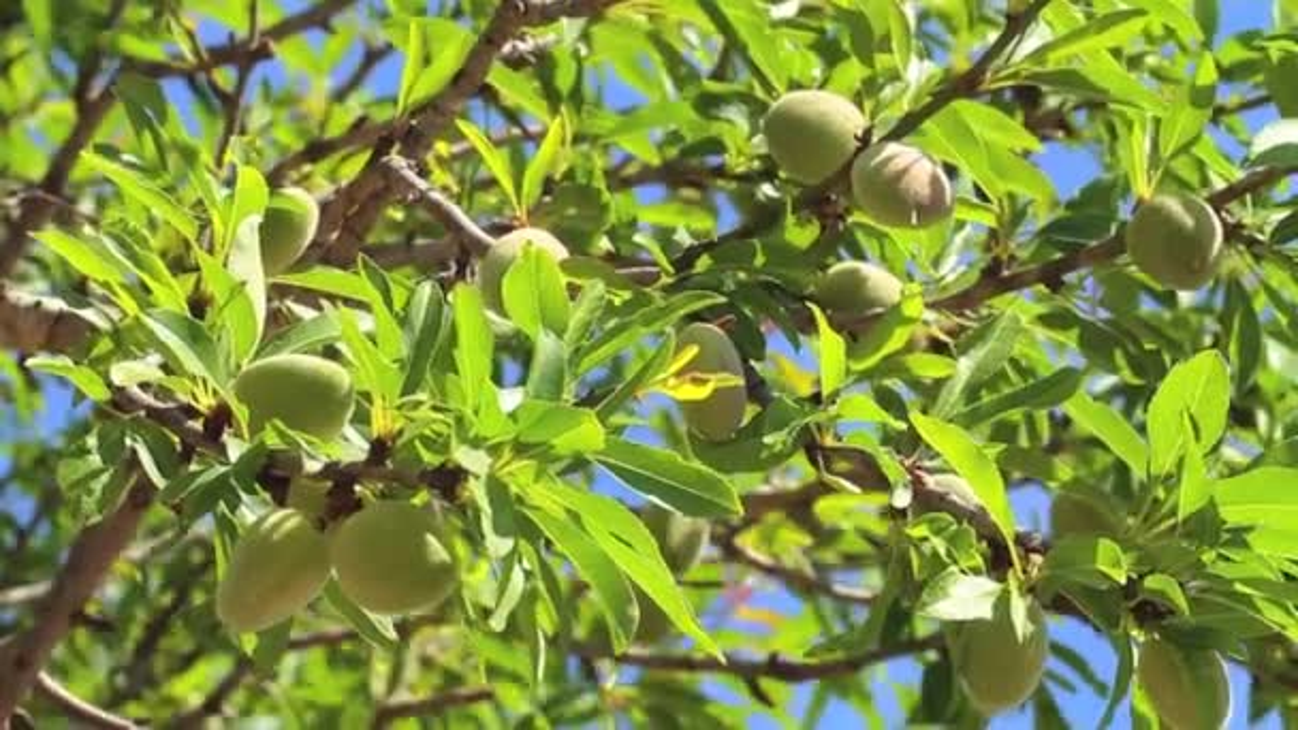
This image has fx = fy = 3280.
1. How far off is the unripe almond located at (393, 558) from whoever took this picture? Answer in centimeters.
85.3
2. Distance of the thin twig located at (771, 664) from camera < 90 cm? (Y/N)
N
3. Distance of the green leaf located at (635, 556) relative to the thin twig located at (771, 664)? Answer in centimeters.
35.2
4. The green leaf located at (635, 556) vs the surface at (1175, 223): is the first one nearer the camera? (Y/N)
Y
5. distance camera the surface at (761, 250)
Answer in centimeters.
104.3
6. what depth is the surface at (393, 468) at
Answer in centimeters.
85.9
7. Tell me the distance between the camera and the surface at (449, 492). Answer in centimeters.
85.1
